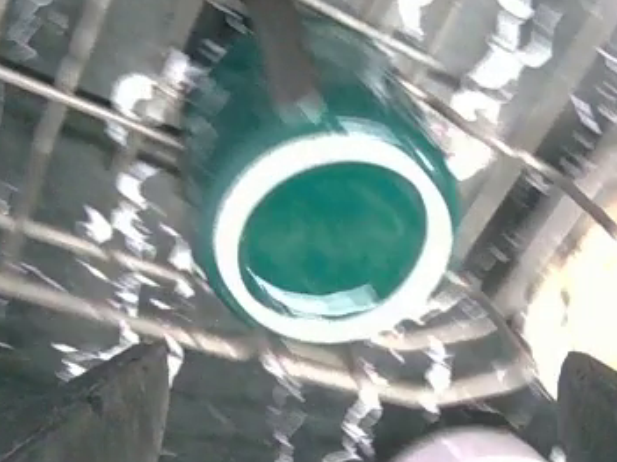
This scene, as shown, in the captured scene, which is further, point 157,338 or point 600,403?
point 157,338

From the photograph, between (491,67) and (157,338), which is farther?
(157,338)

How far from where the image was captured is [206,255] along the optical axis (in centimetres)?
22.6

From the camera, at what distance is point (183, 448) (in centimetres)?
37.7

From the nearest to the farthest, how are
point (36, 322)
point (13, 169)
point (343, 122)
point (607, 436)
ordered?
point (607, 436) → point (343, 122) → point (13, 169) → point (36, 322)

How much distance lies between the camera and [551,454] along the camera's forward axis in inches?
16.64

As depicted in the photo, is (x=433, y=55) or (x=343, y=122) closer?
(x=343, y=122)

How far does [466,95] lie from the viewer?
31.3 centimetres

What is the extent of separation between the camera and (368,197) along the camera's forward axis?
0.727 ft

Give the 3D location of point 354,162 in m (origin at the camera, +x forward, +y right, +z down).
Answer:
(0.214, 0.013, -0.019)

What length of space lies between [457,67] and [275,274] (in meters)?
0.130

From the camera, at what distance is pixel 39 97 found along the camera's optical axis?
0.944 ft

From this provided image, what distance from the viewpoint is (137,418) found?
0.131 metres

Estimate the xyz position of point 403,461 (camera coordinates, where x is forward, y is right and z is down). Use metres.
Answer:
(0.378, 0.049, 0.117)

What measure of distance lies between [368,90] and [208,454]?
224 mm

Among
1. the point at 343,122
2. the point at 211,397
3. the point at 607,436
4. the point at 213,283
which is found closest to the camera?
the point at 607,436

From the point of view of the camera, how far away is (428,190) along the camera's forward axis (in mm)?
222

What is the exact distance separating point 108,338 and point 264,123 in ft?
0.542

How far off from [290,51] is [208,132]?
0.043 m

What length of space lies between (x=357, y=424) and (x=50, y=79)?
220mm

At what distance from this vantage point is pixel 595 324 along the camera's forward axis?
0.343 m

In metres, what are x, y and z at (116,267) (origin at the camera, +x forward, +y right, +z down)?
(0.325, -0.079, 0.016)

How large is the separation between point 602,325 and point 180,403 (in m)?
0.203
